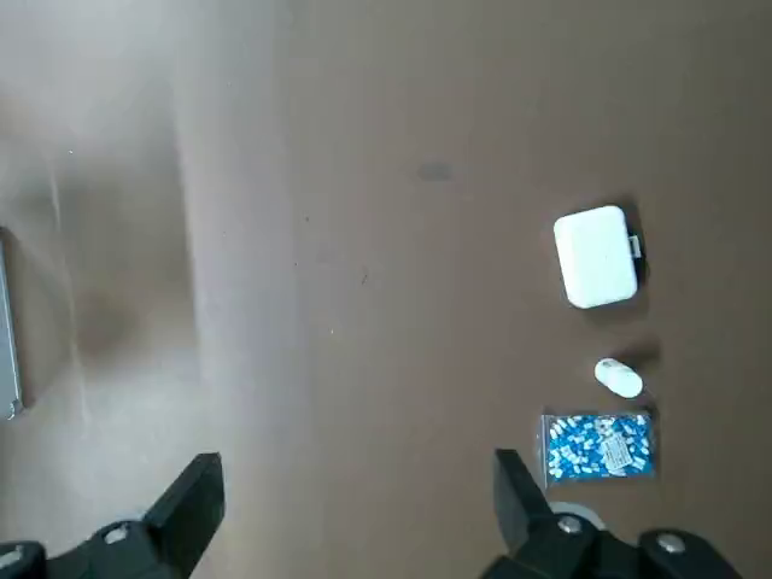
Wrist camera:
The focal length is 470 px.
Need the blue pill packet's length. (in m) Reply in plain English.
I'd put the blue pill packet at 0.135 m.
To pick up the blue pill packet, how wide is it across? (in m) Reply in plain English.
About 0.080 m across.
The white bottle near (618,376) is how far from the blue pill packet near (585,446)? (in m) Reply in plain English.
Around 0.106 m.
